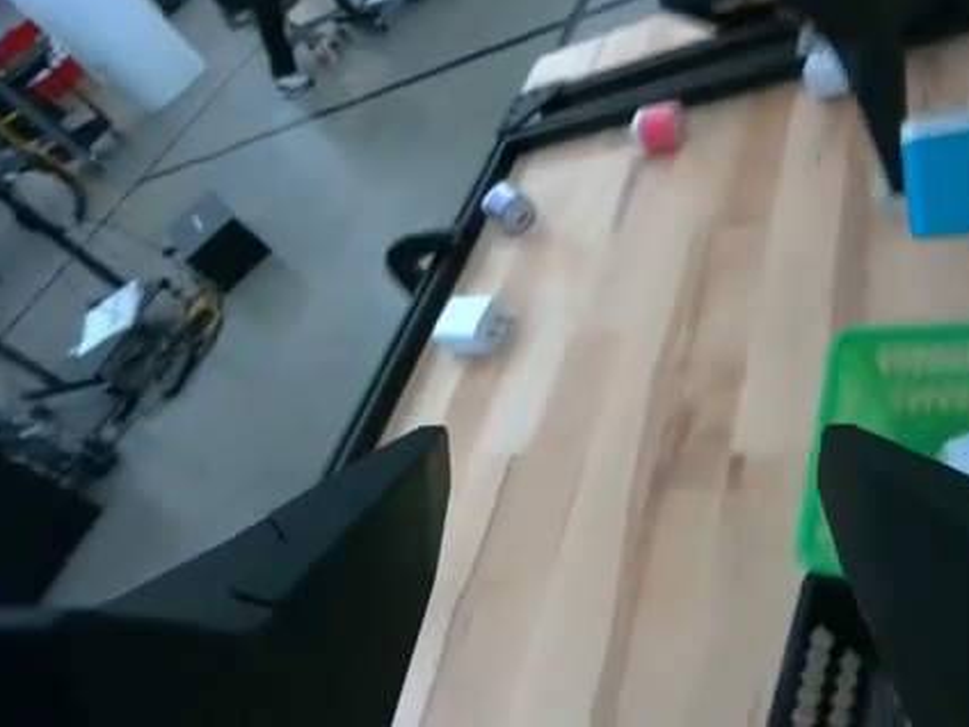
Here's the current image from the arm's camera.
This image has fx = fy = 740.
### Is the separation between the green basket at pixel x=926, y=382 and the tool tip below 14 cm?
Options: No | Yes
No

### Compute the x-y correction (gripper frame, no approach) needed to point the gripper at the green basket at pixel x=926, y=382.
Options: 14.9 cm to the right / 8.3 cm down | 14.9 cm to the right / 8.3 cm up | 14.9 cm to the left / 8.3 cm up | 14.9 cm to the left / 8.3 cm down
14.9 cm to the right / 8.3 cm down

